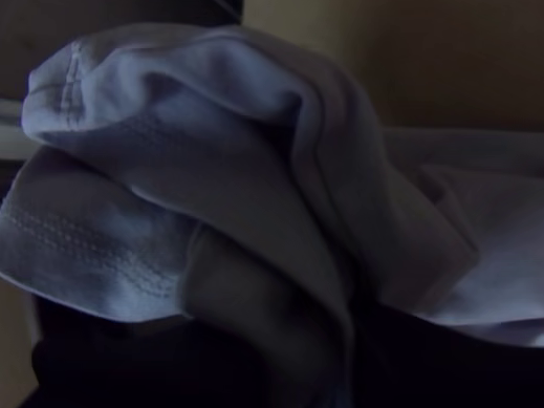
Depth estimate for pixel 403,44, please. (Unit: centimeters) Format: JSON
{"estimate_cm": 16.1}
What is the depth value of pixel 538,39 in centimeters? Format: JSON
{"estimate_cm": 13.0}
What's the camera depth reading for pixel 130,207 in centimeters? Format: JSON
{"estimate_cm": 8.4}
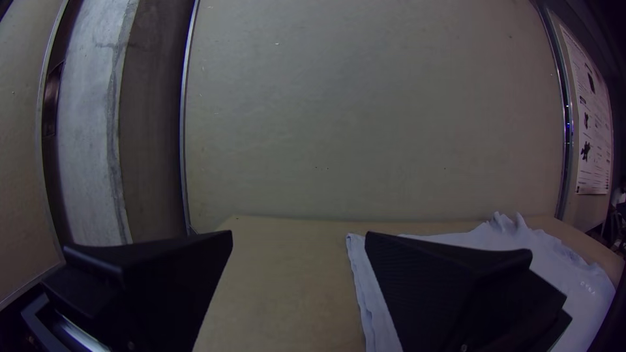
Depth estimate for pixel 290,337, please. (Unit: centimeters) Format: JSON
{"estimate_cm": 19.3}
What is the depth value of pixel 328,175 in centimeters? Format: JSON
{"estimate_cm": 57.0}
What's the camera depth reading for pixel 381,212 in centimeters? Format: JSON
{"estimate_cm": 57.2}
